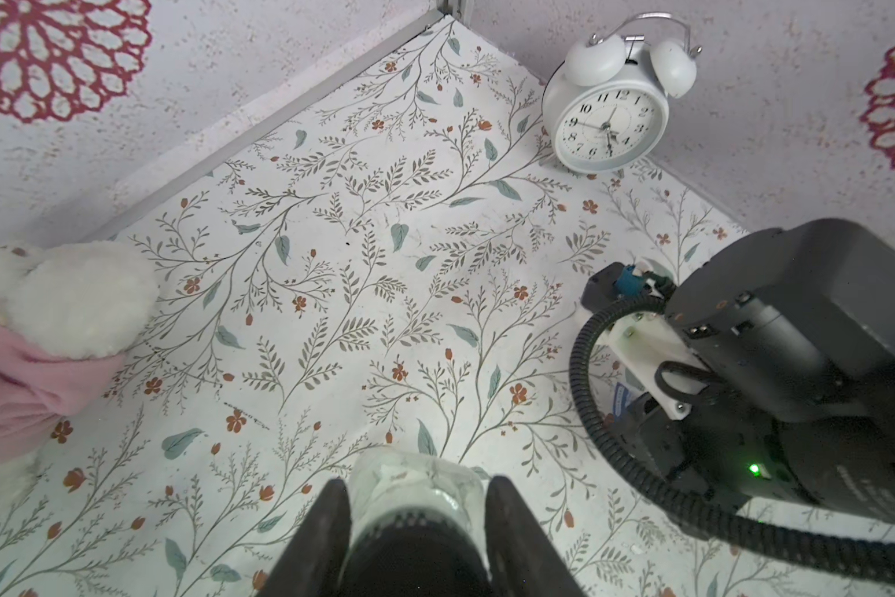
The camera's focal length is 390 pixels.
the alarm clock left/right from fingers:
Right by 0.172 m.
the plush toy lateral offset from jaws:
Left by 0.257 m.
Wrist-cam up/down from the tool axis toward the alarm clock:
Up.
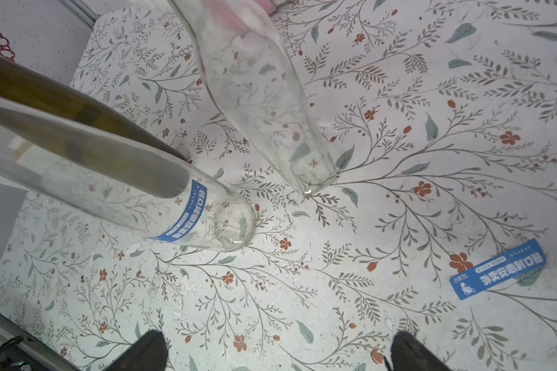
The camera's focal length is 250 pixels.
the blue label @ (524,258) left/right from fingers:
Right by 0.217 m.
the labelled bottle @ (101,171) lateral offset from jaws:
Left by 0.126 m.
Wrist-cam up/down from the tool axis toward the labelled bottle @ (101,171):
Up.
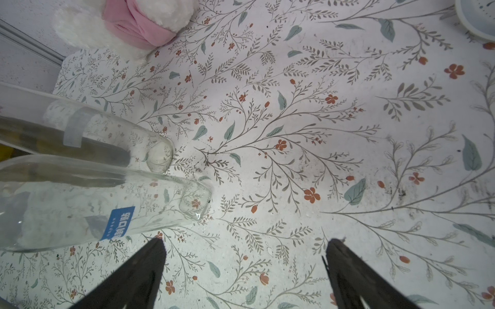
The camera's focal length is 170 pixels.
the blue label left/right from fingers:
Left by 0.119 m.
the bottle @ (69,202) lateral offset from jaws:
Left by 0.137 m.
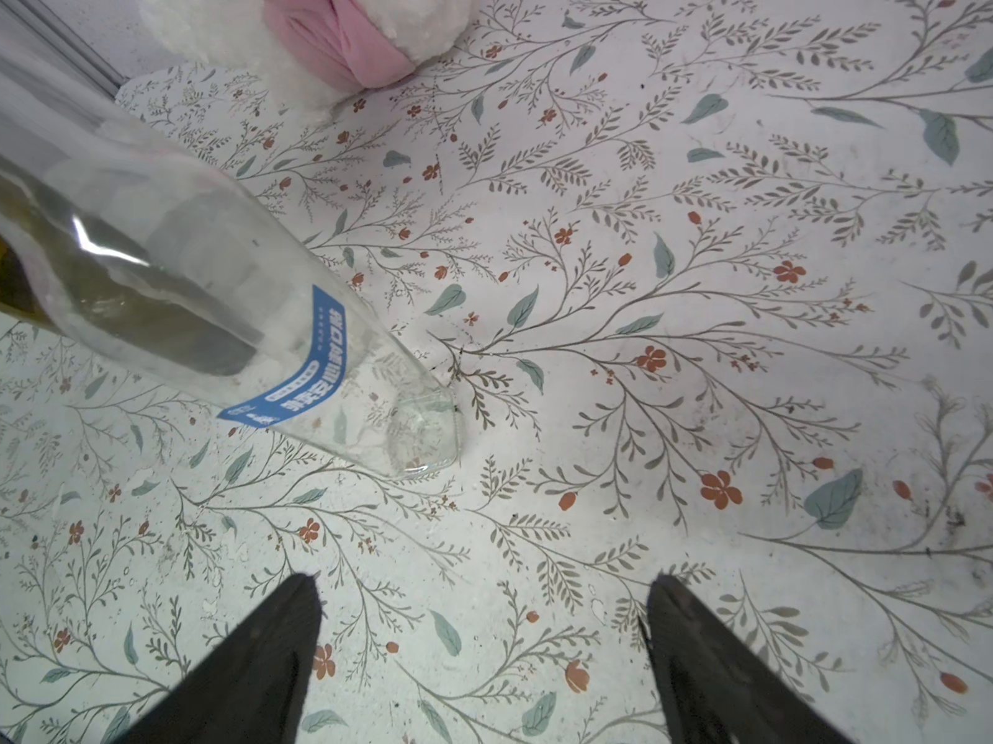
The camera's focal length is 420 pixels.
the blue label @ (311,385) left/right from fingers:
Left by 0.068 m.
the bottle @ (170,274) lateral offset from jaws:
Left by 0.090 m.
